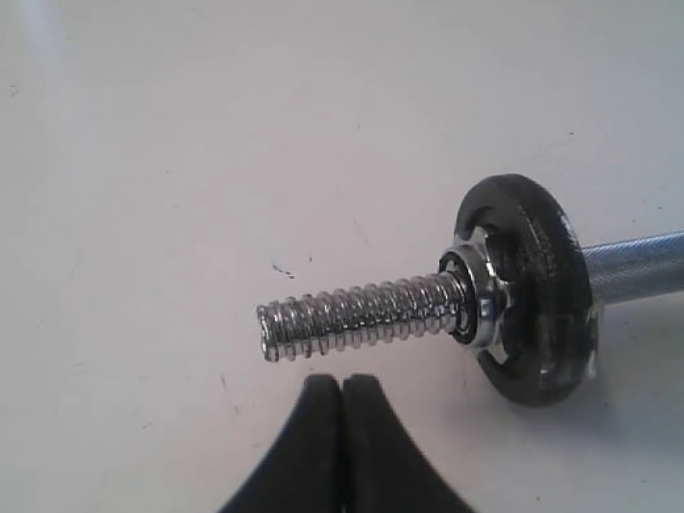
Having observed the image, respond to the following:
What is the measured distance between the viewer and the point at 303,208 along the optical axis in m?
0.349

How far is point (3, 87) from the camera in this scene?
0.432 metres

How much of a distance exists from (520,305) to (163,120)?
0.276 meters

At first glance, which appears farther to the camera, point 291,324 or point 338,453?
point 291,324

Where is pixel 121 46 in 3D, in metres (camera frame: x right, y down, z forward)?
(-0.165, -0.157, 0.484)

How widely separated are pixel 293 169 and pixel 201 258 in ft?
0.292

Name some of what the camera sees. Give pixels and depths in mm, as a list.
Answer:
- disc (537, 293): 214 mm
- dumbbell bar (353, 316): 224 mm

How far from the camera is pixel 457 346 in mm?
284

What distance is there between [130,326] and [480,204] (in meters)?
0.158

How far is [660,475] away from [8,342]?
0.869ft

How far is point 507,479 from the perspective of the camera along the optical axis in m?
0.239

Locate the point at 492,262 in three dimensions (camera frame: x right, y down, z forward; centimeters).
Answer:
(5.3, 0.2, 22.9)

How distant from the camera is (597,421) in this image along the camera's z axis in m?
0.260

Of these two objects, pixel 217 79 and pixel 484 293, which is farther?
pixel 217 79

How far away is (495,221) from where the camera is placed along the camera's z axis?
0.784 feet

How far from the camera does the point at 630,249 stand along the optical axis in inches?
10.17

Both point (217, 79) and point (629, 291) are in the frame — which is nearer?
point (629, 291)

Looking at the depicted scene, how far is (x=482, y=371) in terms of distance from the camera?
0.901 feet
